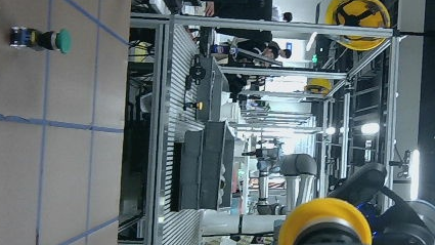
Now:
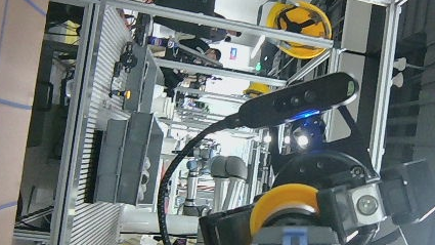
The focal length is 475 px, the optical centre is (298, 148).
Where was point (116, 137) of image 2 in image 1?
[193, 148]
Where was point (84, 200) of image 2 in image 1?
[170, 209]
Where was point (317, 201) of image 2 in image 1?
moved
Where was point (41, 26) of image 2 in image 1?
[125, 55]
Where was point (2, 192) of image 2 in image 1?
[106, 209]
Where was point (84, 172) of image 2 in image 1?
[168, 183]
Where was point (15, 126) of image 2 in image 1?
[112, 149]
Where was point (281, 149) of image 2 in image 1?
moved
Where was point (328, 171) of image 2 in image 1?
moved
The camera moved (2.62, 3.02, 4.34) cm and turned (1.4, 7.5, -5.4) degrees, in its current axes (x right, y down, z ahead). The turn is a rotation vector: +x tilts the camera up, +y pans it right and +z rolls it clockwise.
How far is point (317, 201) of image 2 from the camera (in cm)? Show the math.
In image 1: it moved, so can't triangulate
Estimated depth ≈ 29.5 cm
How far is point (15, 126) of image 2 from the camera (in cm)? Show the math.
In image 1: (112, 149)
Lens distortion: small
Corrected for the turn = (112, 149) rotated by (-1.4, -7.5, 5.4) degrees = (36, 139)
Disparity in x = 36 − 15 = 21 px
Pixels from centre = 36 − 298 = -262 px
Depth = (focal length × move right − pixels from centre × move ahead) ÷ disparity = (475 × 2.62 − (-262) × 4.34) ÷ 21 = (1244.5 − (-1137.08)) ÷ 21 = 2381.58 ÷ 21 = 113.4 cm
